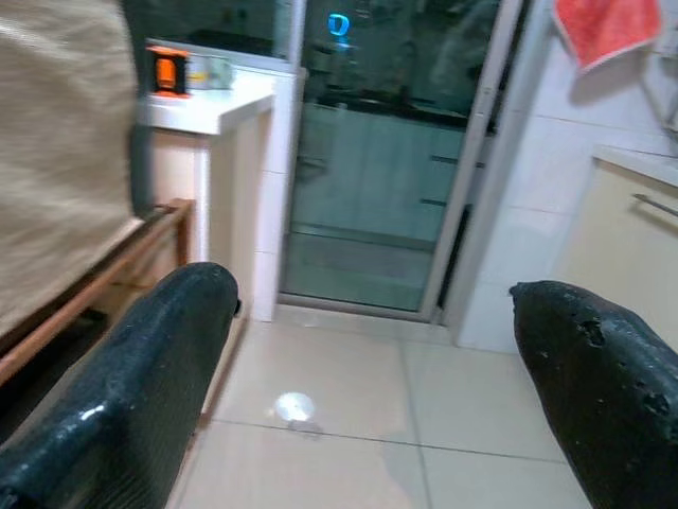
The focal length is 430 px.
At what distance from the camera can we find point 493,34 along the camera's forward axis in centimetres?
115.9

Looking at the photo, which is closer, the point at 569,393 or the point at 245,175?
the point at 569,393

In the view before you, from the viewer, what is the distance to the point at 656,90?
1.05 m

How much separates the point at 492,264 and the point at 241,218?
73.6 centimetres

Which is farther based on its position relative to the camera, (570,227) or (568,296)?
(570,227)

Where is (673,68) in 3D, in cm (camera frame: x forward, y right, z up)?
(103.3, 81.3, 43.9)

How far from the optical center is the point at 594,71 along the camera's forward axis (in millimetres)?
1051

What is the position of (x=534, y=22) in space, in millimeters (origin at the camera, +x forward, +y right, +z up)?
(1097, 507, 586)

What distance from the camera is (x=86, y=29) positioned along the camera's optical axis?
1.334 ft

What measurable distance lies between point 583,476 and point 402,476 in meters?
0.98

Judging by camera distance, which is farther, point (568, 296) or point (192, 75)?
point (192, 75)

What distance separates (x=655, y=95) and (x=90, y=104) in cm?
123.9

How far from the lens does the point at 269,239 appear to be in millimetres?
1269

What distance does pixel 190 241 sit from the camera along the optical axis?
0.79 m

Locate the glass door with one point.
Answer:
[392, 158]

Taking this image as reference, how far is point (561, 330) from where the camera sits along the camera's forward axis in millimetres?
81

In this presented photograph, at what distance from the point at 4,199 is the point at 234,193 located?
0.61 metres

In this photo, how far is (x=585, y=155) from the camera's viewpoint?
112.5 centimetres
